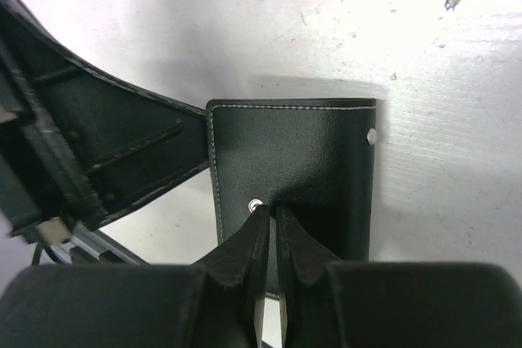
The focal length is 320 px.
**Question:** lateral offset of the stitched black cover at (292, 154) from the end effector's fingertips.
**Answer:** Right 0.009 m.

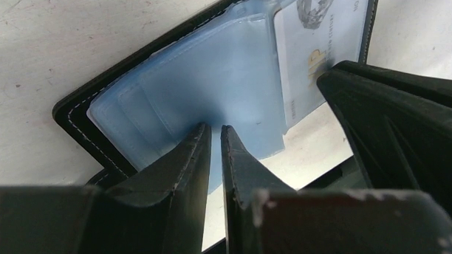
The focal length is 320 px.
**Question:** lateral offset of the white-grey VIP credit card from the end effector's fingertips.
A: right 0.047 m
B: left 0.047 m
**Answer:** A

